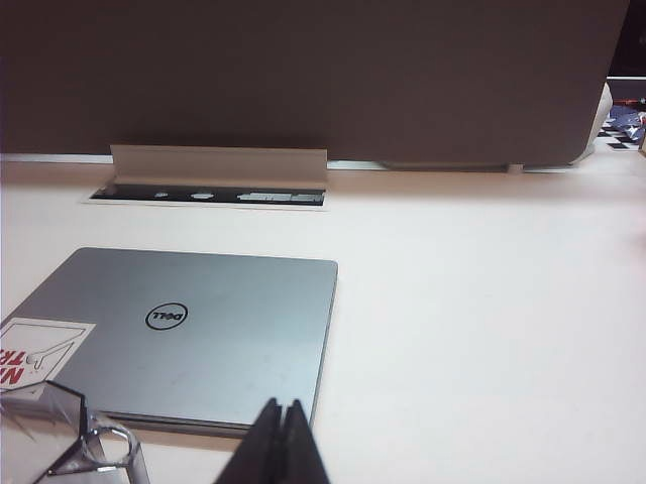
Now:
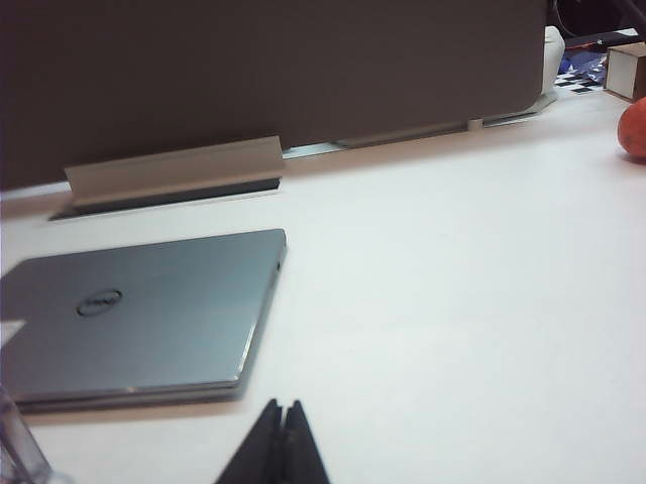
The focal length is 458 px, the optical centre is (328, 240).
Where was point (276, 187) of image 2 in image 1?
[320, 203]
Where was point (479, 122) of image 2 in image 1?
[520, 167]
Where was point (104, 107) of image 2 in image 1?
[160, 93]
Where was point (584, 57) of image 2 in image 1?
[624, 110]
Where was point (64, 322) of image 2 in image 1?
[135, 332]
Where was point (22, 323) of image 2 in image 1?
[93, 325]
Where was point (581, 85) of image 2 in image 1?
[617, 139]
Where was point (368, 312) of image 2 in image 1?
[420, 369]
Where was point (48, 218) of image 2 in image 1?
[91, 195]
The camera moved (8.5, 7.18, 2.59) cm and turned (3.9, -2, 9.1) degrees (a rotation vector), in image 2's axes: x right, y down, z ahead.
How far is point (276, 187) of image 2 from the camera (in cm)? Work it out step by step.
Match in image 1: (320, 203)
Lens distortion: small
With the camera's turn undone = (320, 203) rotated by (-3.9, 2, -9.1) degrees = (333, 235)
Shift in x = 333 - 276 = 57 px
Pixels from centre = 333 - 328 = 5 px
Depth = (focal length × move right - pixels from centre × move ahead) / shift = (458 × 8.5 - 5 × 2.59) / 57 = (3893 - 12.95) / 57 = 3880.05 / 57 = 68.1 cm
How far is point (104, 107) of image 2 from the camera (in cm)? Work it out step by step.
Match in image 1: (160, 93)
Lens distortion: small
With the camera's turn undone = (160, 93) rotated by (-3.9, 2, -9.1) degrees = (163, 154)
Shift in x = 163 - 104 = 59 px
Pixels from centre = 163 - 328 = -165 px
Depth = (focal length × move right - pixels from centre × move ahead) / shift = (458 × 8.5 - (-165) × 2.59) / 59 = (3893 - (-427.35)) / 59 = 4320.35 / 59 = 73.2 cm
